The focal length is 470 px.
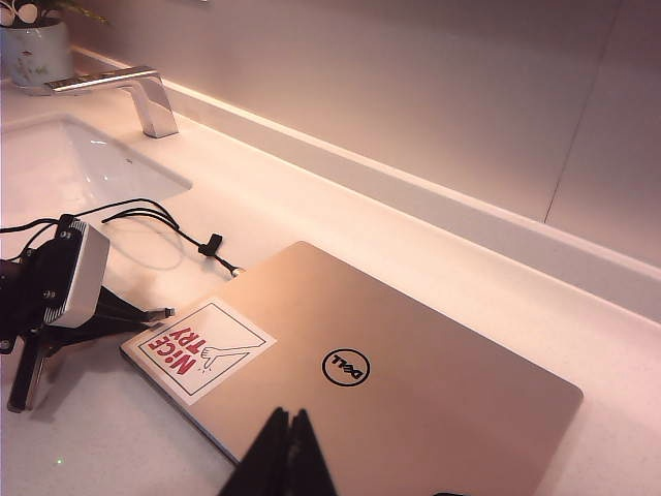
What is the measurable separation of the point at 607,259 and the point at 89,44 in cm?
112.3

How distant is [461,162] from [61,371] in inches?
18.57

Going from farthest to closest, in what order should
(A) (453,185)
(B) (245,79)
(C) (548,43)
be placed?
(B) (245,79) > (A) (453,185) > (C) (548,43)

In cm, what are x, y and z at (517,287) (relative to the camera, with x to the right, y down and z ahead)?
(20.2, 4.6, 52.4)

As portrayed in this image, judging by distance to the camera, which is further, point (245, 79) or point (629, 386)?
point (245, 79)

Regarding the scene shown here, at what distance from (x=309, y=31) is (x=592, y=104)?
372 mm

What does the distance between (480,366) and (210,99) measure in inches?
26.52

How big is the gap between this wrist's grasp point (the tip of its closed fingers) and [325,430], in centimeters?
26.8

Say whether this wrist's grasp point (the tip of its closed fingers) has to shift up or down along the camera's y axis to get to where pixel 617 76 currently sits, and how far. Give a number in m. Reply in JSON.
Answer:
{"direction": "up", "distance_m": 0.192}

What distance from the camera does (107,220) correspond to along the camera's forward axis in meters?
0.601

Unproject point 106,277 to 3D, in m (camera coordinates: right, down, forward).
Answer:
(-0.249, 0.034, 0.512)

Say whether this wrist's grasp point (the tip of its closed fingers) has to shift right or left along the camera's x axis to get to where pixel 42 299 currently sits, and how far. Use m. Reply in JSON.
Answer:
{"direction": "left", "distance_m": 0.193}

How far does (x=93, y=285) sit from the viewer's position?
13.06 inches

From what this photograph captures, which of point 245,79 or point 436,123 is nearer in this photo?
point 436,123

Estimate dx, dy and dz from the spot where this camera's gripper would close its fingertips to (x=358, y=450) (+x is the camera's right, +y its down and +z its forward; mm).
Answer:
(25, 107, 238)

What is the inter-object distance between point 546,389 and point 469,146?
29.1 centimetres

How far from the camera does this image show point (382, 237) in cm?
59.7

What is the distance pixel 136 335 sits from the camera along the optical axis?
0.441 m

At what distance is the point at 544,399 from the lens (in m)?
0.376

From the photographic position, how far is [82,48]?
1080 millimetres

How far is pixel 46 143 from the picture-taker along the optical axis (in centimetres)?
80.8

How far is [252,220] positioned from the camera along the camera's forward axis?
0.617 meters

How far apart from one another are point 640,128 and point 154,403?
19.37 inches

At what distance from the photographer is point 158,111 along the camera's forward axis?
0.802m

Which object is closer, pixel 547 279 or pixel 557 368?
pixel 557 368

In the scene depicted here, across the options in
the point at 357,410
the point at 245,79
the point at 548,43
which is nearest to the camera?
the point at 357,410

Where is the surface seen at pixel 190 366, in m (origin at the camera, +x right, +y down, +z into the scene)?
(-0.121, 0.099, 0.389)
